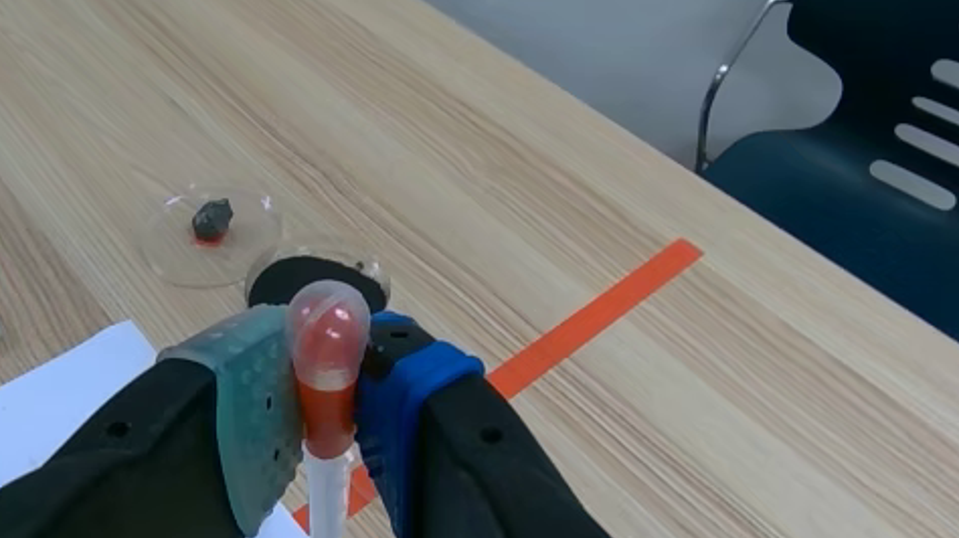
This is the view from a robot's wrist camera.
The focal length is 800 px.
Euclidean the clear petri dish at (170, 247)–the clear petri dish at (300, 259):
0.085 metres
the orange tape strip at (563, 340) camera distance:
0.479 metres
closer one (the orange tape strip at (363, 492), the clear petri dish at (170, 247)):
the orange tape strip
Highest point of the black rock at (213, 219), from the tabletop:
0.016 metres
